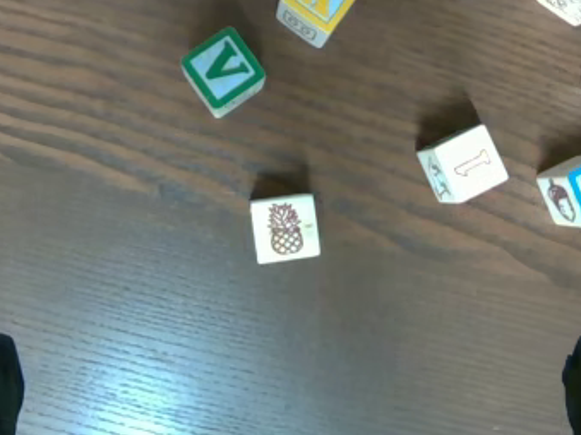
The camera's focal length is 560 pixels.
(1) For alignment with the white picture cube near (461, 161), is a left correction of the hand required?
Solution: No
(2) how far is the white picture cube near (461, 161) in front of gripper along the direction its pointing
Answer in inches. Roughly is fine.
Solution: 7 inches
